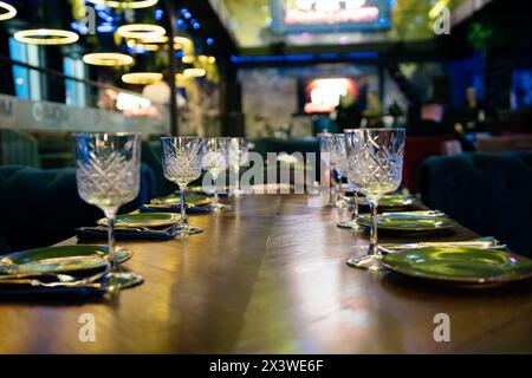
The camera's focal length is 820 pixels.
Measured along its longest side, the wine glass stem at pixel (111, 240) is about 7.3 centimetres.
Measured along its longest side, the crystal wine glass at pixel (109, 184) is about 18.6 centimetres.
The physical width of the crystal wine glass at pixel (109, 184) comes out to 7.5 centimetres.
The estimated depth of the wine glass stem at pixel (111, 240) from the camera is 96.7 centimetres.
